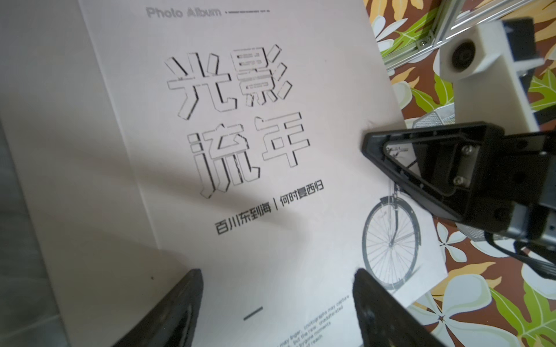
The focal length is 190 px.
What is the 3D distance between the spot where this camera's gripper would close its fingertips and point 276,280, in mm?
21

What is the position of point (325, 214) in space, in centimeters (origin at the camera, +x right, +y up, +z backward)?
(3.3, -2.7, -13.0)

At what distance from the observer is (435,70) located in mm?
534

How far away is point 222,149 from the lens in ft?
0.363

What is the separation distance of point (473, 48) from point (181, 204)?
22.7 cm

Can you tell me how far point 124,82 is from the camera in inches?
3.87

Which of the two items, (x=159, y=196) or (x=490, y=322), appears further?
(x=490, y=322)

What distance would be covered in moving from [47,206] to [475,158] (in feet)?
0.793

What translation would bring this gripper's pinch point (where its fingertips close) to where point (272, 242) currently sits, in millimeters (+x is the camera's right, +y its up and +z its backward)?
(-3, 11, -20)

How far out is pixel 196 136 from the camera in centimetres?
10.8

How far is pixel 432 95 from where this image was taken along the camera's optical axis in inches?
21.06

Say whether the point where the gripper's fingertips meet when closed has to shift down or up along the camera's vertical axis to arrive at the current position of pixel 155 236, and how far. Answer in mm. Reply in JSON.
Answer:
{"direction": "up", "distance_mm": 20}

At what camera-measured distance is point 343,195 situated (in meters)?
0.137

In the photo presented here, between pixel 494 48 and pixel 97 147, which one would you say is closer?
pixel 97 147

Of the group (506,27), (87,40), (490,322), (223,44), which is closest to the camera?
(87,40)

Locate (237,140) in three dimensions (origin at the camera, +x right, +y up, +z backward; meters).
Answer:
(-0.023, 0.017, -0.114)

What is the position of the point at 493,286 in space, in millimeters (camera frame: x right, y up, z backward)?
(513, -255, -459)

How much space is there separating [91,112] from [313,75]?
0.129m

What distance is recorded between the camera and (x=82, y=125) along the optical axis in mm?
92

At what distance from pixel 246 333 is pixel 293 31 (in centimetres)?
17.8

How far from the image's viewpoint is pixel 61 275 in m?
0.079

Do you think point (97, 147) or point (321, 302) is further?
point (321, 302)

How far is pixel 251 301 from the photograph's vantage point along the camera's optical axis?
10.8cm

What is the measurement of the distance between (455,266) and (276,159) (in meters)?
0.632

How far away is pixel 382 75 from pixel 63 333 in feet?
0.778

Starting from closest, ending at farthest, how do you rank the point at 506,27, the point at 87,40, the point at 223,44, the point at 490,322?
the point at 87,40
the point at 223,44
the point at 506,27
the point at 490,322

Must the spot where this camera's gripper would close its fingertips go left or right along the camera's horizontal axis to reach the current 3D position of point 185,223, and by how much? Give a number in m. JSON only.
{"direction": "left", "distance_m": 0.048}
